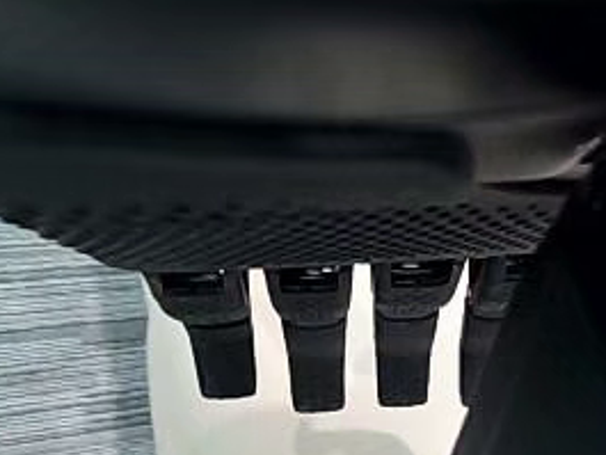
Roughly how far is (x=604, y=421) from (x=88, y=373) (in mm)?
668

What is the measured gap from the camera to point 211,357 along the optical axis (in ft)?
0.487

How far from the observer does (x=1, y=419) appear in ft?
2.120

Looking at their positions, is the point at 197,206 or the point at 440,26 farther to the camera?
the point at 197,206

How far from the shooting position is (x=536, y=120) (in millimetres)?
64

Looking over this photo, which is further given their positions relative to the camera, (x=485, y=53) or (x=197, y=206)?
(x=197, y=206)

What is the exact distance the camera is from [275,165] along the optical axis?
7.1 cm

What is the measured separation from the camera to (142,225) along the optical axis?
8.4cm

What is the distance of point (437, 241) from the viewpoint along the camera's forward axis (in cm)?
9.0

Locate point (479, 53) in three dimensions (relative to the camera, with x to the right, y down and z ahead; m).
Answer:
(0.015, -0.014, 0.059)

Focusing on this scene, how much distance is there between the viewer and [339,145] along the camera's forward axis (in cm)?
6.8

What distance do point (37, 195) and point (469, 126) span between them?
4.5cm

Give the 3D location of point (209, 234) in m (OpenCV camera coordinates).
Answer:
(-0.011, 0.001, 0.088)

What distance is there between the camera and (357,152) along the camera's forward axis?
0.226 feet

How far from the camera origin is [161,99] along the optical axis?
0.065m

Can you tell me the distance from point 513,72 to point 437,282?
0.185 ft

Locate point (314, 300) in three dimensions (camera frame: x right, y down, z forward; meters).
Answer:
(0.002, 0.014, 0.130)

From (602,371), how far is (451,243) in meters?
0.032

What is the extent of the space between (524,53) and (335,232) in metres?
0.036

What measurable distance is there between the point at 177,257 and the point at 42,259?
0.665 meters
